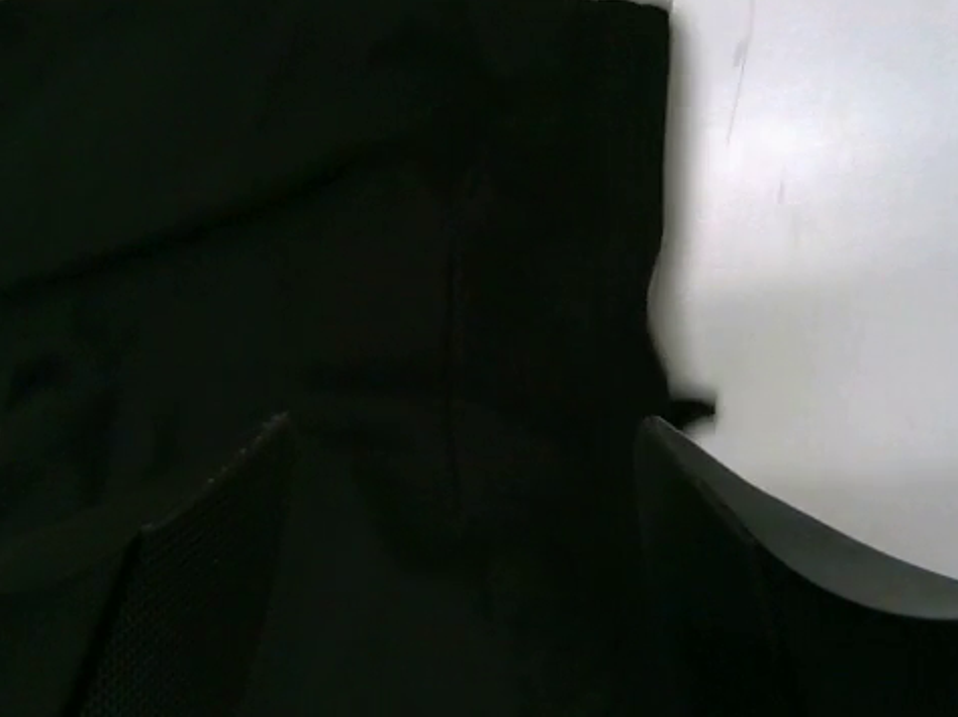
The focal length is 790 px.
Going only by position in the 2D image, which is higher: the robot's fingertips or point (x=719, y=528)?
the robot's fingertips
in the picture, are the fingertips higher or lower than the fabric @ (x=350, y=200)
lower
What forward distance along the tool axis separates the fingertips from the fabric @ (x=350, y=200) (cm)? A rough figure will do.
21 cm
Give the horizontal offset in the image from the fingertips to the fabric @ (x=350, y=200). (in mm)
66 mm left
